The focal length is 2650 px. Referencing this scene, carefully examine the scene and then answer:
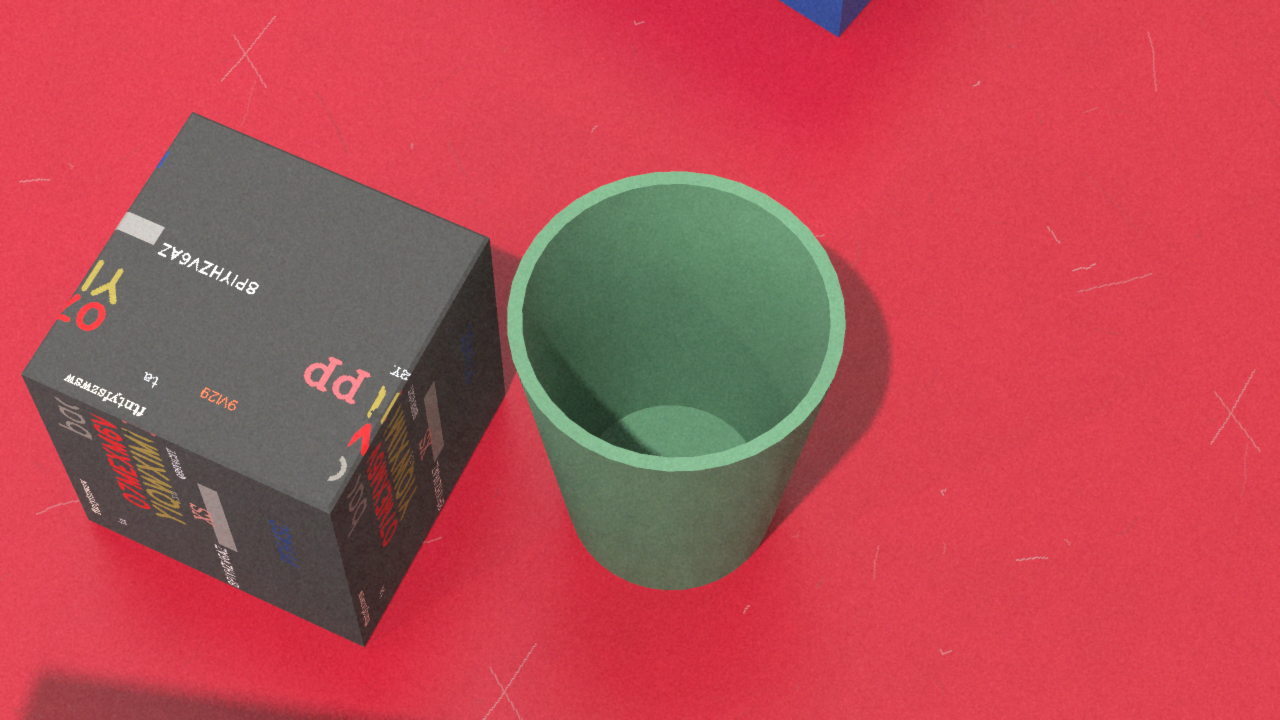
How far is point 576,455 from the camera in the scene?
1.735 feet

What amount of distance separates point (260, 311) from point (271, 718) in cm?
9.8

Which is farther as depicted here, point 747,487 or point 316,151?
point 316,151

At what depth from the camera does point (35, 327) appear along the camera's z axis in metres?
0.63

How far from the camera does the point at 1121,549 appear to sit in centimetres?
60.4

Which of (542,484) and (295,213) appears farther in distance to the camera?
(542,484)

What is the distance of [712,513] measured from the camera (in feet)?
1.79

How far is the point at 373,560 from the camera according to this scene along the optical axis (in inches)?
22.43

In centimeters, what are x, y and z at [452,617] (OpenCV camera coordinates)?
(-4.2, 5.8, 59.6)

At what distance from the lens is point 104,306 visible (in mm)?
545

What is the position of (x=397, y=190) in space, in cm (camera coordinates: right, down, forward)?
(-5.9, -4.1, 64.6)

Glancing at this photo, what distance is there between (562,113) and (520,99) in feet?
0.04

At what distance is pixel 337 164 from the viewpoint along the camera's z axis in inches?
25.56

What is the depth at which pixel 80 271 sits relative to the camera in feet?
2.09

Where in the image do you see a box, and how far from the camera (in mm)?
(274,375), 538 mm

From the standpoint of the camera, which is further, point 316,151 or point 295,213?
point 316,151

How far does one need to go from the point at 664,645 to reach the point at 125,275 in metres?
0.14

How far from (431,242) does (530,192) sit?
0.10 metres
